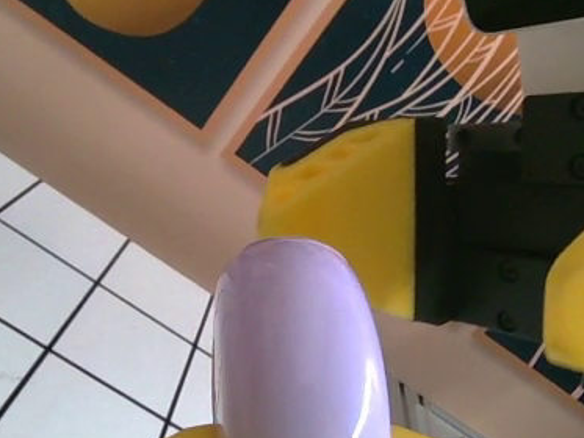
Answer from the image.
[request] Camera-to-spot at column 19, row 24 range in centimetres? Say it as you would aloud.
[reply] Sixty-two centimetres
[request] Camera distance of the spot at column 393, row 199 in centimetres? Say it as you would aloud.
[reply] Seventeen centimetres
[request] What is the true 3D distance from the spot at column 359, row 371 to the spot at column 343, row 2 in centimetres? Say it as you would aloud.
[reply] Fifty-seven centimetres
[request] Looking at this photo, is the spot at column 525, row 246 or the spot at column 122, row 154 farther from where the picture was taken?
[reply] The spot at column 122, row 154
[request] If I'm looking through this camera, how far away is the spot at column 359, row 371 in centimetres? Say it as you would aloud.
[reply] Seven centimetres
